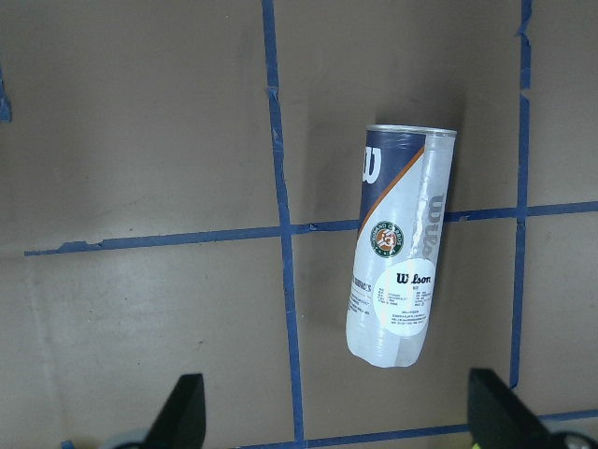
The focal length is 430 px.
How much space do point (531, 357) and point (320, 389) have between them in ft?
0.76

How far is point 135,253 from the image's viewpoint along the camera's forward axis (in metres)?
0.42

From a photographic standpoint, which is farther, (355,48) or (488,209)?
(488,209)

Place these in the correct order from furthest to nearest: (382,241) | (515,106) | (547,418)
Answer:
(547,418) > (515,106) > (382,241)

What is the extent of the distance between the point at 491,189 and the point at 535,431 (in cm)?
35.4

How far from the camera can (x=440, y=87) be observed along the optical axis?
407 mm

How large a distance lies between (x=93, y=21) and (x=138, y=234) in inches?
7.57

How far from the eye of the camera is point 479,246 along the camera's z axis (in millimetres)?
440

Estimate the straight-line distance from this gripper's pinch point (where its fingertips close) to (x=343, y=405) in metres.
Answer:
0.34

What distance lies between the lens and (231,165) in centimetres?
40.8

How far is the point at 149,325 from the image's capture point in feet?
1.42

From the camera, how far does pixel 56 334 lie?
1.407ft

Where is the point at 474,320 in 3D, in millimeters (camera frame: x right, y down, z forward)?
(179, 104, 456)

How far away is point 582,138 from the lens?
0.42m

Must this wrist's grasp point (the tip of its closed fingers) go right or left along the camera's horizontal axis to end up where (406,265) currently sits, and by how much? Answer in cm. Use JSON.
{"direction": "right", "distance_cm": 7.5}

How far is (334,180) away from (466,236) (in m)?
0.15

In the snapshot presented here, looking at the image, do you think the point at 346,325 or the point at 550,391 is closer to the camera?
the point at 346,325

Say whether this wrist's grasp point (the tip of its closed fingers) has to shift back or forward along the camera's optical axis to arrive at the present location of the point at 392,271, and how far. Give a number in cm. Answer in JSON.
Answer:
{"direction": "forward", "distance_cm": 20.3}

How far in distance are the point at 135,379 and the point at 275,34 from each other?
366 mm

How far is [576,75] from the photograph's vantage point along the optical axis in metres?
0.41

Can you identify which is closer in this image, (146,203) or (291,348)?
(146,203)

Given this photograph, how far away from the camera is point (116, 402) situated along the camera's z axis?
448 mm

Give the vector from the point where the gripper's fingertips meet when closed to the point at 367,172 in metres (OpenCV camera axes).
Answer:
(0.043, -0.102, 0.212)

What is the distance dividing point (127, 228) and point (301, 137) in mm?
187

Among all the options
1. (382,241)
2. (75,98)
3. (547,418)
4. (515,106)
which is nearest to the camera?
(382,241)

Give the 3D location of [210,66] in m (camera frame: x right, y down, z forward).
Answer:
(-0.085, -0.139, 0.389)

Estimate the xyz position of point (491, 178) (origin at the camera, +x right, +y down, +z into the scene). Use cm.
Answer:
(18.5, -4.3, 42.7)
